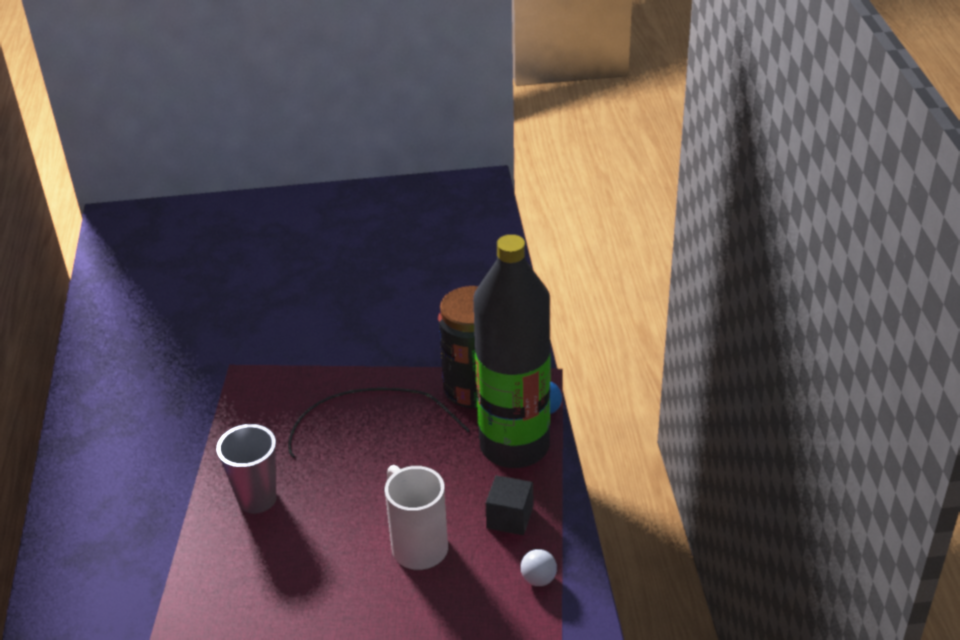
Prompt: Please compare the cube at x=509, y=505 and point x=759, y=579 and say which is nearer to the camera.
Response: cube at x=509, y=505

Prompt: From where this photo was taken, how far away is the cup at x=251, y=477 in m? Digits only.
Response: 1.52

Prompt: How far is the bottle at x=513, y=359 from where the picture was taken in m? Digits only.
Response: 1.50

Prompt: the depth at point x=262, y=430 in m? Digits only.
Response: 1.55

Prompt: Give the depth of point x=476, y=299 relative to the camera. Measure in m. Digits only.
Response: 1.49

